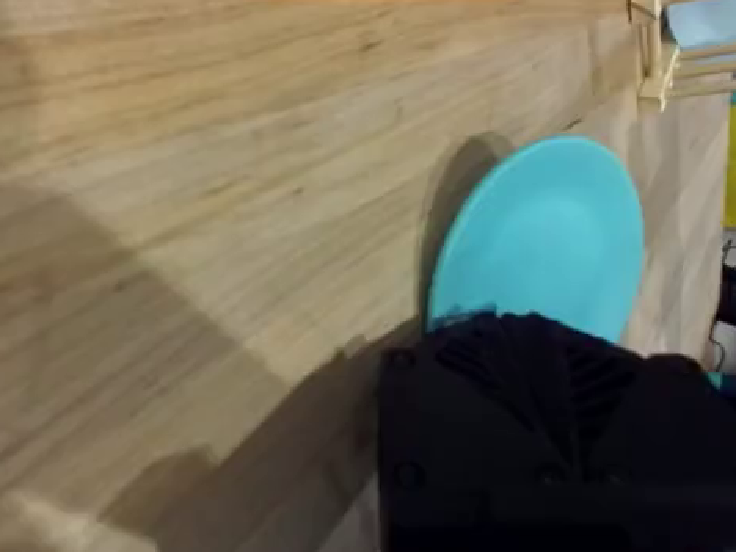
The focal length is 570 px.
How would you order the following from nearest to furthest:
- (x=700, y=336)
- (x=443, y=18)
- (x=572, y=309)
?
(x=443, y=18)
(x=572, y=309)
(x=700, y=336)

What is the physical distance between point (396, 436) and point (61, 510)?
72 mm

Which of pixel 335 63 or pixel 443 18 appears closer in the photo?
pixel 335 63

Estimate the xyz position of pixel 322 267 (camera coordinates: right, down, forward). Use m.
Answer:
(-0.012, -0.002, 0.149)

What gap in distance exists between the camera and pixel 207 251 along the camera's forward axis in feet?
0.393

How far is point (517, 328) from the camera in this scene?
0.178m

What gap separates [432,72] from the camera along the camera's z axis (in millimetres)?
185

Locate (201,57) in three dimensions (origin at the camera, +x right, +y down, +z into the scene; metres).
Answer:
(-0.033, -0.044, 0.115)

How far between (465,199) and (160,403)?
0.384ft

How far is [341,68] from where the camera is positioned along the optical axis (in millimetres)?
150

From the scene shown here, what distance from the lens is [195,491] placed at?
0.122 meters

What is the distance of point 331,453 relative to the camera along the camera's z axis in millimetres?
159

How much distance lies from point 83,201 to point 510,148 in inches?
7.21

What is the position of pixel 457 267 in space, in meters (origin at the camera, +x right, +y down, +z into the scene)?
(0.030, -0.003, 0.194)

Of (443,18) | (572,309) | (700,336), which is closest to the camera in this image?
(443,18)

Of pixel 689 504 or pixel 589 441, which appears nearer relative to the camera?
pixel 689 504

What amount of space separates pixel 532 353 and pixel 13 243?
0.446ft

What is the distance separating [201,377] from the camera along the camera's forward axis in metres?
0.121

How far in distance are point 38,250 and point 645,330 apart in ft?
1.637

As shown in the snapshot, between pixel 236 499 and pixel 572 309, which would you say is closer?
pixel 236 499

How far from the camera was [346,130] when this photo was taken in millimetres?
153

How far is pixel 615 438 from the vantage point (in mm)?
139

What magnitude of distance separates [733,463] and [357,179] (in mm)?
115
